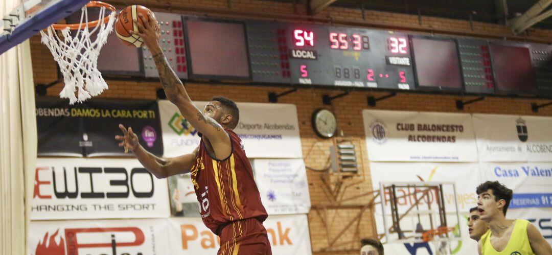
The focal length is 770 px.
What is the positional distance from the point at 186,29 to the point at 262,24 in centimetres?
150

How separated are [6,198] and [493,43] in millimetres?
10069

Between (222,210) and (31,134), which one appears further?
(31,134)

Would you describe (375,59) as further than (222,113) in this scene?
Yes

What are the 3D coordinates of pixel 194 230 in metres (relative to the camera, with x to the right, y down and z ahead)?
(-1.42, 1.79, 13.47)

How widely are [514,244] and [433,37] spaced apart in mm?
8781

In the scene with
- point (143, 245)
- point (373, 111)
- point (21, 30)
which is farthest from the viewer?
point (373, 111)

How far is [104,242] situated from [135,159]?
5.02ft

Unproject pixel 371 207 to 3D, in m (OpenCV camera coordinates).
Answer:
(1.90, 1.60, 15.36)

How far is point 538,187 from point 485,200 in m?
11.0

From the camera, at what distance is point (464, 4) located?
18.2 m

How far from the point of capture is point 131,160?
13.2m

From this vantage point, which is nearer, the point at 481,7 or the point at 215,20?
the point at 215,20

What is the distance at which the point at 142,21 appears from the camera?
19.0 feet

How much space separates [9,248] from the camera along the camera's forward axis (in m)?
10.1

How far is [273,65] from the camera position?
1332 centimetres

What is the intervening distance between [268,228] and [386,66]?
372 cm

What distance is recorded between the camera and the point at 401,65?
14.6 m

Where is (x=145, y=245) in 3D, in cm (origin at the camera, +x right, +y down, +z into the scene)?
(-217, 196, 1287)

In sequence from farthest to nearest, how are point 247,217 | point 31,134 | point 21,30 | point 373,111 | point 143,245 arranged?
1. point 373,111
2. point 143,245
3. point 31,134
4. point 21,30
5. point 247,217

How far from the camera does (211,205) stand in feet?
19.0

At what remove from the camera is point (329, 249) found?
1466cm

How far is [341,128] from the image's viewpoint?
15.7 m
